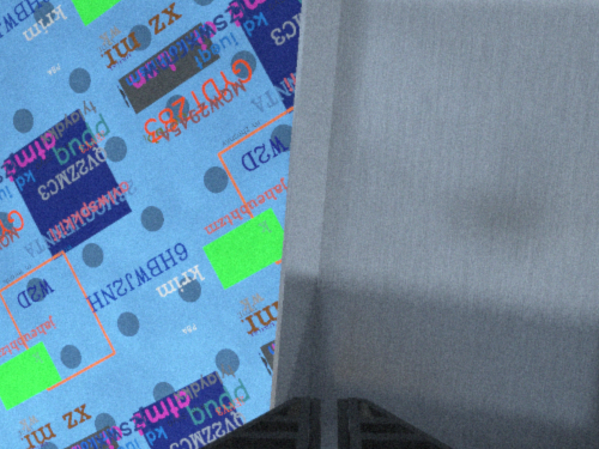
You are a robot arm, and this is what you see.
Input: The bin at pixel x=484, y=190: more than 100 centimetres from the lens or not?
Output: Nope.
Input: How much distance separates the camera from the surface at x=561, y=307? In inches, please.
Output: 15.0 inches.
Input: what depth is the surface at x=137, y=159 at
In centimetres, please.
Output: 45.5 centimetres.
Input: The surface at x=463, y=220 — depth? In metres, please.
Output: 0.393 metres.
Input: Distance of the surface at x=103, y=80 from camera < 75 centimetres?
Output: Yep.
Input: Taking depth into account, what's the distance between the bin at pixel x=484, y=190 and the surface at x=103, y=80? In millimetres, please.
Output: 255 millimetres.
